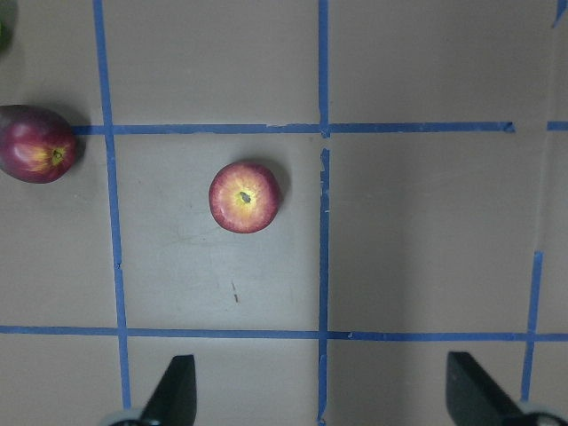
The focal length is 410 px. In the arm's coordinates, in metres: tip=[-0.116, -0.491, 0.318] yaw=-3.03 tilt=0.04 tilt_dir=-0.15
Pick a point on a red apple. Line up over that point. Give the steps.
Red apple: at (38, 144)
Spot straight below the gripper: (307, 237)
Gap right in the picture ~ -0.277 m
Gap up in the picture ~ 0.107 m
Picture right, in the arm's axes = (cos(yaw), sin(yaw)) = (cos(-3.03), sin(-3.03)) = (-0.994, -0.111)
Picture up, in the arm's axes = (-sin(yaw), cos(yaw)) = (0.111, -0.994)
Move = gap right * picture right + gap up * picture up = -0.277 * (-0.994, -0.111) + 0.107 * (0.111, -0.994) = (0.287, -0.076) m
Goal = tip + move = (-0.116, -0.491) + (0.287, -0.076) = (0.171, -0.567) m
Length of the move = sqrt(0.287**2 + (-0.076)**2) = 0.297 m
Already lined up (within 0.02 m)? 0.297 >= 0.02, so no
